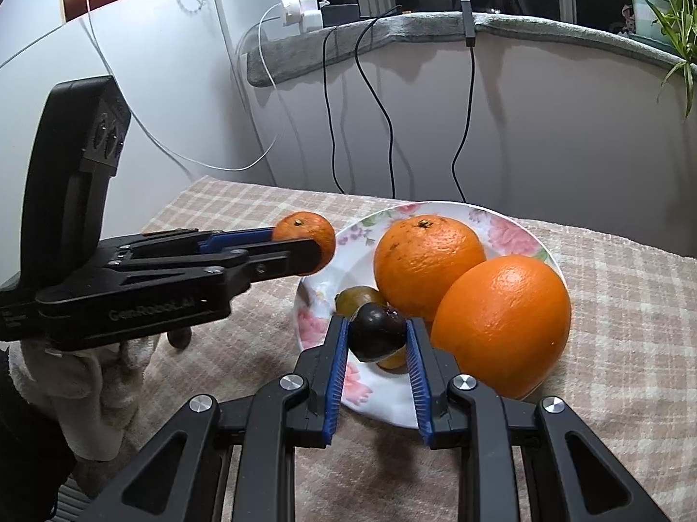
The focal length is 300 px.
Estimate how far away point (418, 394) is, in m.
0.083
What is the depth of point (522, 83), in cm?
31.1
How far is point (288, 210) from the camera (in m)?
0.327
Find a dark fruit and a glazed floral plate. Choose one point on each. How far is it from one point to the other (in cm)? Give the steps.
Dark fruit: pixel (377, 330), depth ≈ 11.1 cm
Glazed floral plate: pixel (377, 393), depth ≈ 14.4 cm
Offset across the image ≈ 4.4 cm
Depth offset = 14.4 - 11.1 = 3.3 cm
Distance = √(offset across the image² + depth offset²) = √(4.4² + 3.3²) = 5.5 cm
